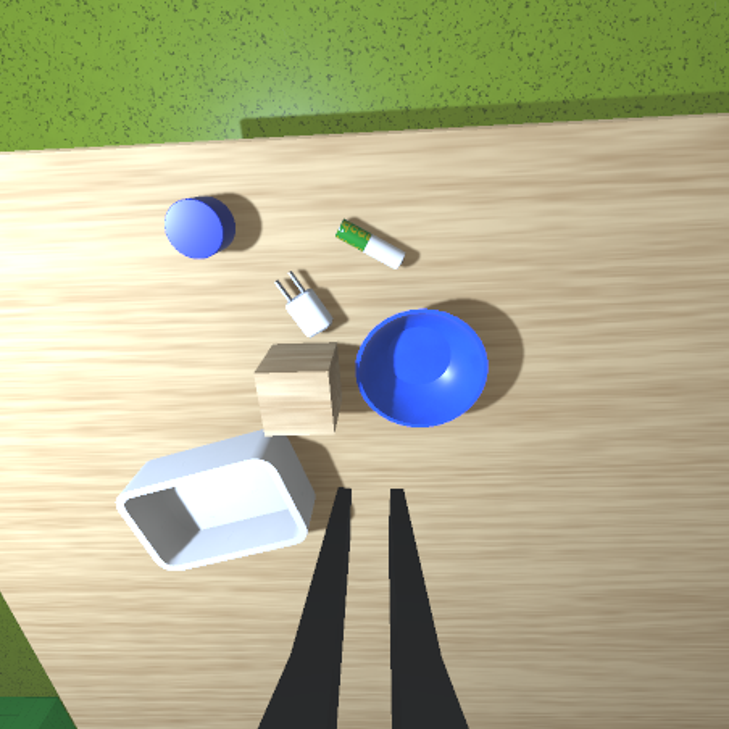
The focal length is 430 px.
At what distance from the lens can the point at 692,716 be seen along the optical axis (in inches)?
21.24

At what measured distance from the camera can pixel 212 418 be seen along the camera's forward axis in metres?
0.39

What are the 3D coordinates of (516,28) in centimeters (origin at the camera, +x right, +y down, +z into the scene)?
(31.9, -70.3, 85.9)

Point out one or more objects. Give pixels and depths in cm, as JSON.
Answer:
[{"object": "charger", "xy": [307, 308], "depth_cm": 32.1}, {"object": "cylinder", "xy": [199, 226], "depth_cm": 29.1}, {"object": "bowl", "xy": [421, 368], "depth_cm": 35.0}, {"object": "tray", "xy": [220, 502], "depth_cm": 42.7}, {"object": "cube", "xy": [299, 389], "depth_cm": 31.0}, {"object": "battery", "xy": [370, 244], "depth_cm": 29.9}]

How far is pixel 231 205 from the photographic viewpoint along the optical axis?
30.8 centimetres

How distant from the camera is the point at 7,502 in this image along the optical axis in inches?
17.58

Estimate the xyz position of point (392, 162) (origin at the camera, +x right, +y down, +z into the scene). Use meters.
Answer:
(0.020, -0.138, 0.288)

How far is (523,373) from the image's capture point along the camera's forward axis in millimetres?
351

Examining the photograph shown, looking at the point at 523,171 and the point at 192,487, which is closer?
the point at 523,171

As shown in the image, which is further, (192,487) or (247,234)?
(192,487)

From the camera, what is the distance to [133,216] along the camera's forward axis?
12.44 inches

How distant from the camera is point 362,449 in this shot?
0.39 metres

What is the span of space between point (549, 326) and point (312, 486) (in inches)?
10.05

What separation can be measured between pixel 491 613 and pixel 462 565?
0.266 ft

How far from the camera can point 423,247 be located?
0.31m

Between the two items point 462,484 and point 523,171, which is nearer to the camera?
point 523,171

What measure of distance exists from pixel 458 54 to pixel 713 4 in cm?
51.6

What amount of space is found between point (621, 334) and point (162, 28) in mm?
1099
